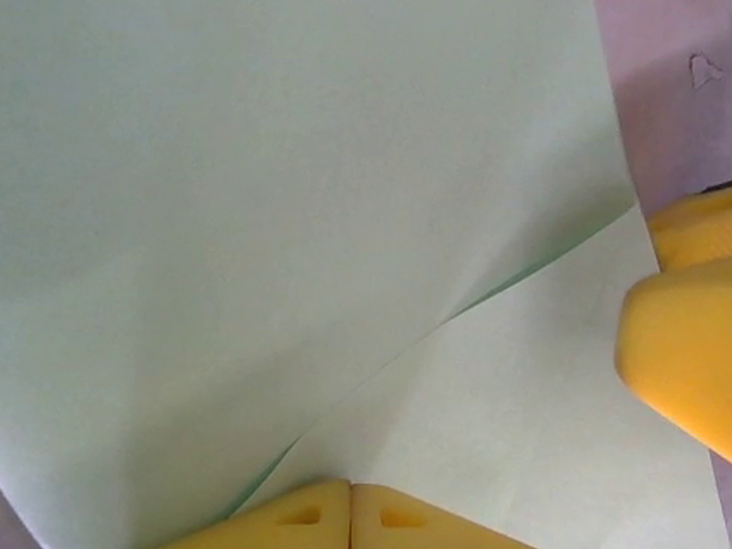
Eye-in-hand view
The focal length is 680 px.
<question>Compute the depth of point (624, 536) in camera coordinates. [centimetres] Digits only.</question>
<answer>15.7</answer>
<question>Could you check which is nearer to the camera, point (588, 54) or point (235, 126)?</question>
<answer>point (235, 126)</answer>
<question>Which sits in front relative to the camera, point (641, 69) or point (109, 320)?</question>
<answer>point (109, 320)</answer>
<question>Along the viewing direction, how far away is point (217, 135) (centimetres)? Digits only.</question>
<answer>6.8</answer>
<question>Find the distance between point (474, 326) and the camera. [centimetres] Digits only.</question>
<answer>10.4</answer>
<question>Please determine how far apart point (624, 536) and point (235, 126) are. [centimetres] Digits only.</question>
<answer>13.7</answer>
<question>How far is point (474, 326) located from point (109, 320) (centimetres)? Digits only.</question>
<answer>5.7</answer>
